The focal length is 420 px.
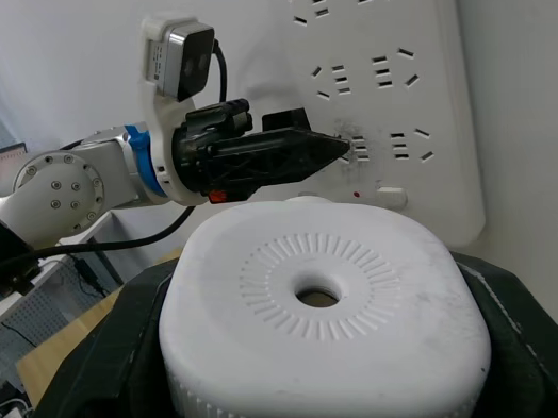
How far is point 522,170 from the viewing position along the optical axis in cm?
23.6

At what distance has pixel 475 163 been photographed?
24.1 cm

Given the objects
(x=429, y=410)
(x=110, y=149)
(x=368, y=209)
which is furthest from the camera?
(x=110, y=149)

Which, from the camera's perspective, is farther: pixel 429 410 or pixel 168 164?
pixel 168 164

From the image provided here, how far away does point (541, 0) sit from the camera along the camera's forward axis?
0.626ft

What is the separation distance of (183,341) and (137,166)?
0.239 meters

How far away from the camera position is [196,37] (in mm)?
236

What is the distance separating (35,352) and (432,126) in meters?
0.581

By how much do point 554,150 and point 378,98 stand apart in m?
0.096

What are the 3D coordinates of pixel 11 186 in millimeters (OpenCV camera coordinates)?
(-168, -14, 258)

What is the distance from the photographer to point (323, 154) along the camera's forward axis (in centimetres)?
24.1

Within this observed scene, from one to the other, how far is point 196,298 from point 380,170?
0.222 metres

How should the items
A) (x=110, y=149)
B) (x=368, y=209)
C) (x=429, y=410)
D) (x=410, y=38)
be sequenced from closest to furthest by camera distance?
(x=429, y=410)
(x=368, y=209)
(x=410, y=38)
(x=110, y=149)

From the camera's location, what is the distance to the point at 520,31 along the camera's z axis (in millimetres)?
203

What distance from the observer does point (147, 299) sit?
72mm

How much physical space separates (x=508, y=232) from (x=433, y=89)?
0.108 meters

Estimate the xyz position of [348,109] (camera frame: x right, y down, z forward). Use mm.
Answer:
(43, -62, 263)

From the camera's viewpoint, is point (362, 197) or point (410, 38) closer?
point (410, 38)

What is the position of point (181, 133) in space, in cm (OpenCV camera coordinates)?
(-6.2, -4.8, 26.7)

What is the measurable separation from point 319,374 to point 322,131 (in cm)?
24.7

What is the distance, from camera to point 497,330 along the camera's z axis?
66 mm

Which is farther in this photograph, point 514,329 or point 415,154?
point 415,154

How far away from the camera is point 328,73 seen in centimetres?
25.9
